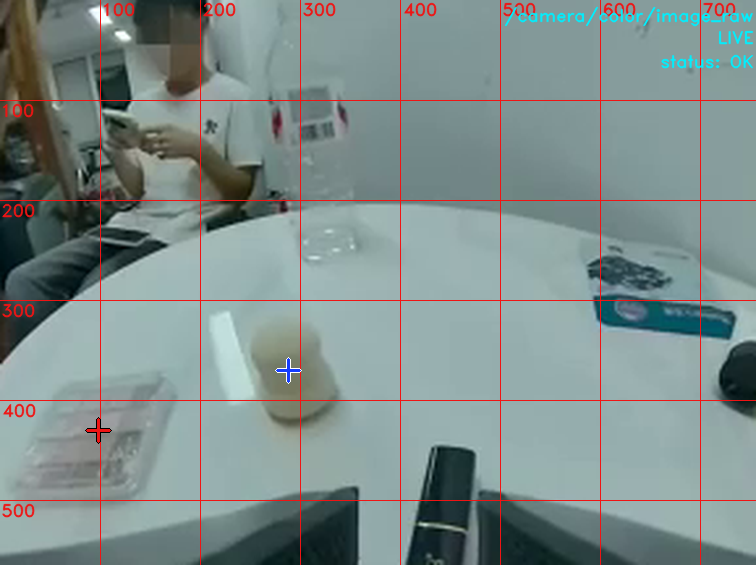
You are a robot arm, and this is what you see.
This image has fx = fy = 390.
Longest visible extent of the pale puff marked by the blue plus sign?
About 56 mm.
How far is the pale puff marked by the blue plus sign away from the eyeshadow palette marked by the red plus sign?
Roughly 126 mm.
